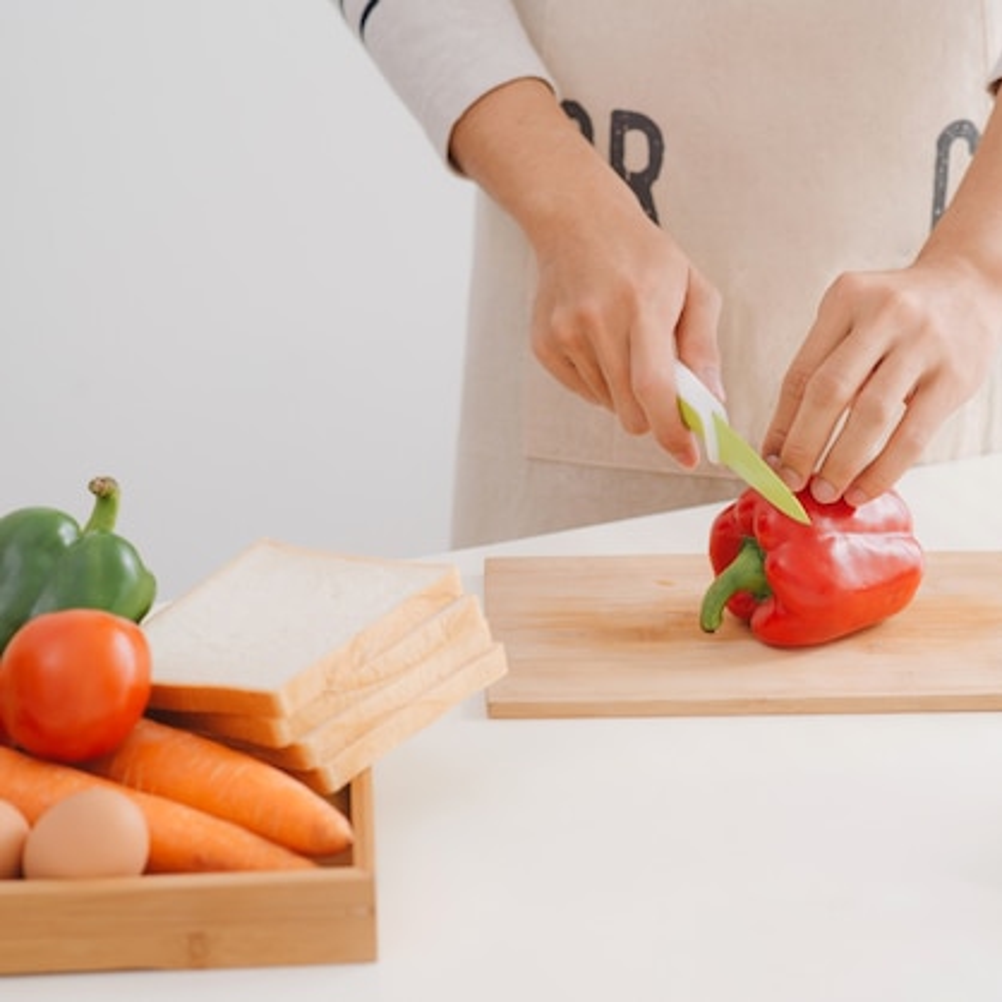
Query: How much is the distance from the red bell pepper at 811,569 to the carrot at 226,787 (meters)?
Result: I'd say 0.33 meters.
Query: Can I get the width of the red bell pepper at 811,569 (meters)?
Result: It measures about 0.10 meters.
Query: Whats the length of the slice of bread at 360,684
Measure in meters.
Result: It's about 0.14 meters long.
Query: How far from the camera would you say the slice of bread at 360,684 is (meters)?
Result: It's roughly 1.36 meters from the lens.
